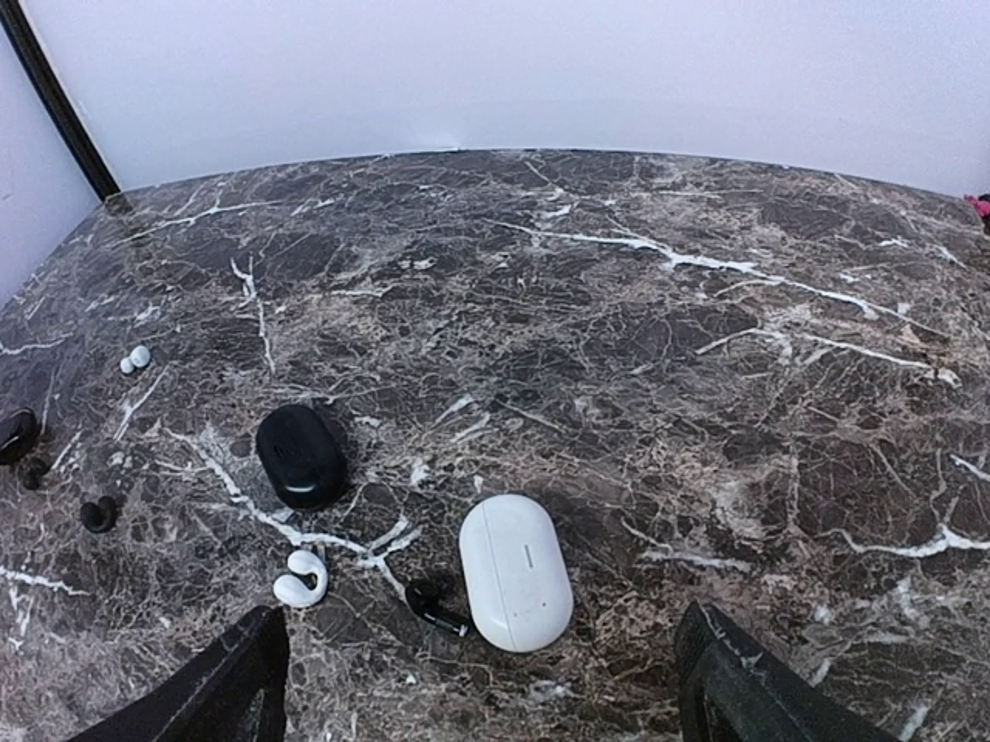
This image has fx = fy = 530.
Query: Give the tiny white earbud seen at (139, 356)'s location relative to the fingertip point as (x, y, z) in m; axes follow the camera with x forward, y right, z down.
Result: (0.259, -0.263, -0.065)
